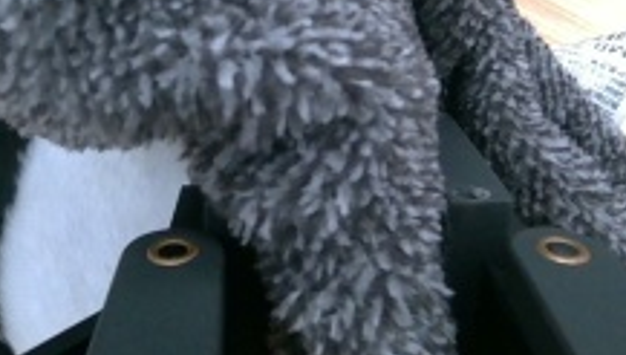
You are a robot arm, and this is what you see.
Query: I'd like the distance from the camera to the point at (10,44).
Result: 6.1 centimetres
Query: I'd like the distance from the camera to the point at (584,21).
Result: 29.8 centimetres
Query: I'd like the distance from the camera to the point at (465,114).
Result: 9.9 centimetres
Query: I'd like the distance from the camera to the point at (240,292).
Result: 7.8 centimetres
